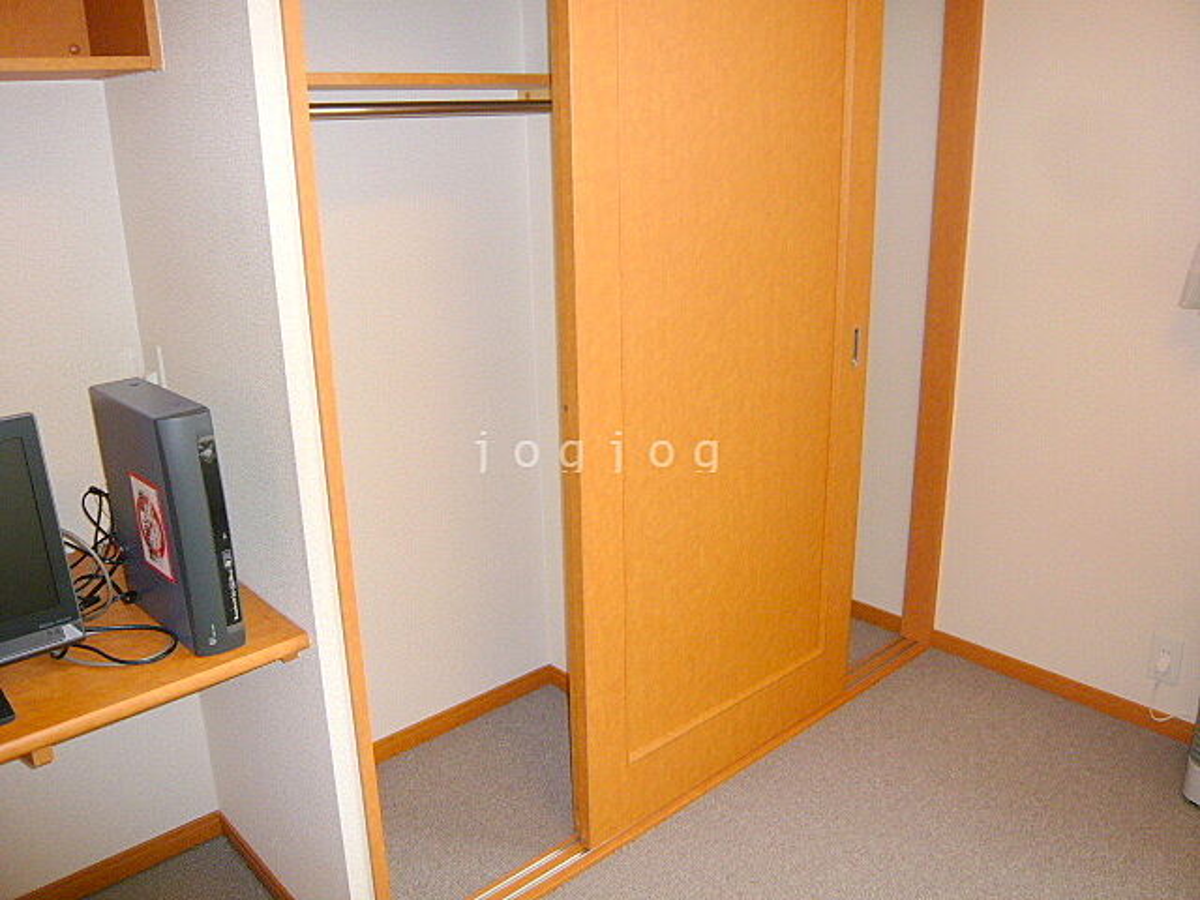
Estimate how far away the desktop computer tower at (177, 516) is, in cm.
150.3
